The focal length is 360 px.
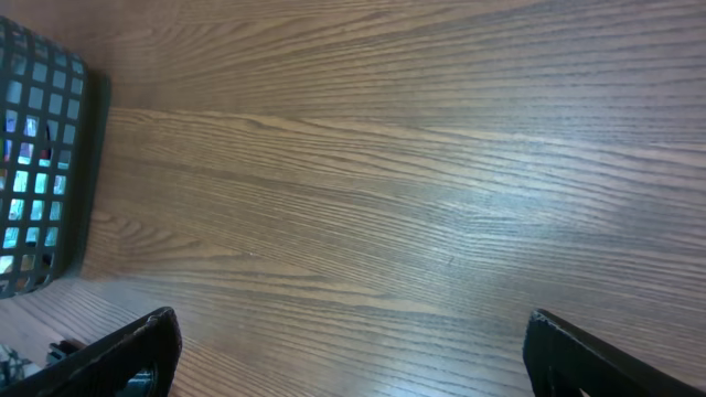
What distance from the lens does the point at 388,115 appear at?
36.0 centimetres

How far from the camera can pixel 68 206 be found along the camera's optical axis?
514 millimetres

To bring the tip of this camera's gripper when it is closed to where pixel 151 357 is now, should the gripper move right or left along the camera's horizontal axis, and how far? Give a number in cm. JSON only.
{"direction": "left", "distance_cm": 4.6}

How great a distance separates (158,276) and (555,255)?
466mm

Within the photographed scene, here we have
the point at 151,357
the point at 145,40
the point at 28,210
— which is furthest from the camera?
the point at 145,40

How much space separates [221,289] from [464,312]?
0.280 m

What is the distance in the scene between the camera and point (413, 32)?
357 mm

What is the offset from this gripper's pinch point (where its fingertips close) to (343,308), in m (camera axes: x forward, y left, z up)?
(0.264, 0.006, -0.077)

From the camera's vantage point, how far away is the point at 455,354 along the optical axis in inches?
12.26

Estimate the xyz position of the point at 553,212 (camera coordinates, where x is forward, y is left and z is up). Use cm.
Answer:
(29.1, -16.6, -1.3)

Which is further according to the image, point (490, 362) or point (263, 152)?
point (263, 152)

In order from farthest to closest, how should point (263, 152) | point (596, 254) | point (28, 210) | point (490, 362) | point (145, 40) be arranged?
point (145, 40), point (28, 210), point (263, 152), point (490, 362), point (596, 254)

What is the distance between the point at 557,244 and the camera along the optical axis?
11.30 inches

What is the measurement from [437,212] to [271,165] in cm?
19.7

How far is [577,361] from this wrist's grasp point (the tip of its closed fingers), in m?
0.052

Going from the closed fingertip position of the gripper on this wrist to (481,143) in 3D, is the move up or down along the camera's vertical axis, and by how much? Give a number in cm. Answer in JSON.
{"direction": "up", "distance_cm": 8.2}

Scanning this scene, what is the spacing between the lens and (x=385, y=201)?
352mm

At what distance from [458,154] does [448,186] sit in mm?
31

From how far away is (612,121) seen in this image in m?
0.279

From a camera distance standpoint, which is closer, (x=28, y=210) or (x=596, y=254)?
(x=596, y=254)

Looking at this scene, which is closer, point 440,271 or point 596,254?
point 596,254

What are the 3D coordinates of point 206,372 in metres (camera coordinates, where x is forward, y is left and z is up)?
(0.425, 0.171, -0.210)

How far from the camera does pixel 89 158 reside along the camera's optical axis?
0.539 m

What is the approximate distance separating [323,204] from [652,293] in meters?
0.284

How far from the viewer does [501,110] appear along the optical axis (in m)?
0.315

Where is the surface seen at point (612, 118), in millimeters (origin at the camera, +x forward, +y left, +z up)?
(280, -208, 62)

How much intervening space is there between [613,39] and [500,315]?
243 millimetres
